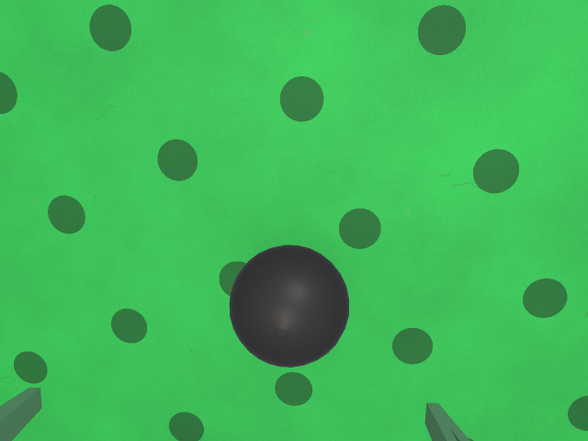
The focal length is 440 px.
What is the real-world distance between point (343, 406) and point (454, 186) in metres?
0.103

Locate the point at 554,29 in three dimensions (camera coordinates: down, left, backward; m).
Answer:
(-0.065, -0.089, -0.150)

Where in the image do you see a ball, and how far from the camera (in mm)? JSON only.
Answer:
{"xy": [288, 306], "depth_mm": 137}

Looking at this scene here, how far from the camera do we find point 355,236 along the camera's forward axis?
17.2 centimetres

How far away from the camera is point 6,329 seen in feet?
0.648

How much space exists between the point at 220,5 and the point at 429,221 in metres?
0.111

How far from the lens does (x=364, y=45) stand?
0.157m

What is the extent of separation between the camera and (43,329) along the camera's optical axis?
0.196 metres

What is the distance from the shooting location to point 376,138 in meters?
0.163

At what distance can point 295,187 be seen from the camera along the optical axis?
0.170 meters

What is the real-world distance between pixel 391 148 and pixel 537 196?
56 mm

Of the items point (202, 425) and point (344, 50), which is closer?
point (344, 50)

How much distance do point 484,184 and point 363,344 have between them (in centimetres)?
8.0

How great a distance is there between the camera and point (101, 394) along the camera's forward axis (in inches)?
7.88

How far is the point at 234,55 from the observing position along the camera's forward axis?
0.531 feet

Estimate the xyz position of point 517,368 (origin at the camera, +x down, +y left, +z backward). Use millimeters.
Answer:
(60, -90, -178)

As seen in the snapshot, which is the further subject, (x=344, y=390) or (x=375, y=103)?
(x=344, y=390)
